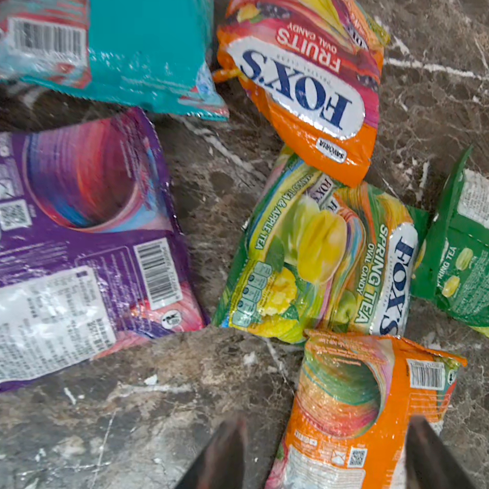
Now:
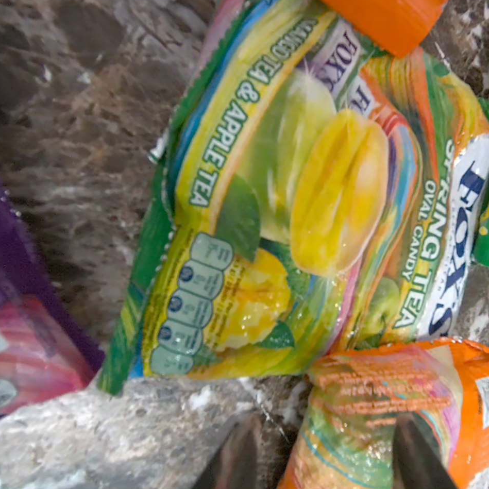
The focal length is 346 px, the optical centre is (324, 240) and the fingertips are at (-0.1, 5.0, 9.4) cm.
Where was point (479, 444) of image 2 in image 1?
[409, 396]
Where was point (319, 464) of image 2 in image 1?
[309, 382]
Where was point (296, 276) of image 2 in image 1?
[300, 281]
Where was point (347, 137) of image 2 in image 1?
[325, 221]
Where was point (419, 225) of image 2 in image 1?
[365, 265]
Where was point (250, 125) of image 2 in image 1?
[281, 216]
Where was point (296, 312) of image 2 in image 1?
[299, 300]
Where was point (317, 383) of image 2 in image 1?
[308, 334]
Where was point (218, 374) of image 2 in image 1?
[261, 332]
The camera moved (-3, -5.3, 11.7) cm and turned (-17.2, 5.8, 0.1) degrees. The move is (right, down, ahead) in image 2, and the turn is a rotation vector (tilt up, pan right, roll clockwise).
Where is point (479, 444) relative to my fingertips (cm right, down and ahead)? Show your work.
Same point in image 1: (409, 396)
Lens distortion: small
With the camera's turn undone = (409, 396) rotated by (17.2, -5.8, -0.1) degrees = (367, 281)
Disparity in y = 281 - 444 = -163 px
Pixels from centre = 281 - 240 = 41 px
Depth = (focal length × move down - pixels from centre × move ahead) / disparity = (346 × (-5.3) - 41 × 11.7) / (-163) = (-1833.8 - 479.7) / (-163) = -2313.5 / (-163) = 14.2 cm
Right of the camera ≈ 6.4 cm
Down from the camera ≈ 7.8 cm
Offset = (right, down, depth) - fingertips = (6.4, 7.8, 14.2) - (-0.1, 5.0, 9.4) = (6.5, 2.8, 4.8) cm
Would closing now pinch that exact spot? no
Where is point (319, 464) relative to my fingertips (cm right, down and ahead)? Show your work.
Same point in image 1: (309, 382)
Lens distortion: small
With the camera's turn undone = (309, 382) rotated by (17.2, -5.8, -0.1) degrees = (276, 272)
Disparity in y = 272 - 464 = -192 px
Pixels from centre = 272 - 240 = 32 px
Depth = (focal length × move down - pixels from centre × move ahead) / disparity = (346 × (-5.3) - 32 × 11.7) / (-192) = (-1833.8 - 374.4) / (-192) = -2208.2 / (-192) = 11.5 cm
Right of the camera ≈ -0.2 cm
Down from the camera ≈ 7.0 cm
Offset = (right, down, depth) - fingertips = (-0.2, 7.0, 11.5) - (-0.1, 5.0, 9.4) = (-0.1, 2.0, 2.1) cm
Would closing now pinch that exact spot? no
